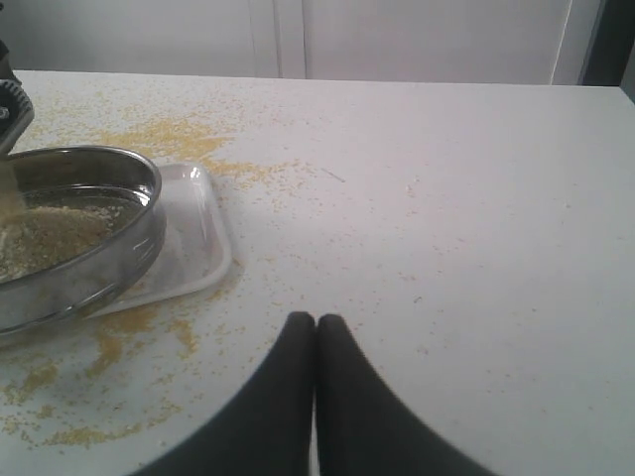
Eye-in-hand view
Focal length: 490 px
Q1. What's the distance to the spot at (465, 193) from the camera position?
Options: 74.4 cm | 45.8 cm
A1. 45.8 cm

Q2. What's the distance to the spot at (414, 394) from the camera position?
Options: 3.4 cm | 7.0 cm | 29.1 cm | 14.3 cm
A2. 29.1 cm

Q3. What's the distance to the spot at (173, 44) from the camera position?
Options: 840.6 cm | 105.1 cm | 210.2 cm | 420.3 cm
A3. 105.1 cm

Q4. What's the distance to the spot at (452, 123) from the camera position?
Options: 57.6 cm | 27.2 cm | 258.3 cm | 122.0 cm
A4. 57.6 cm

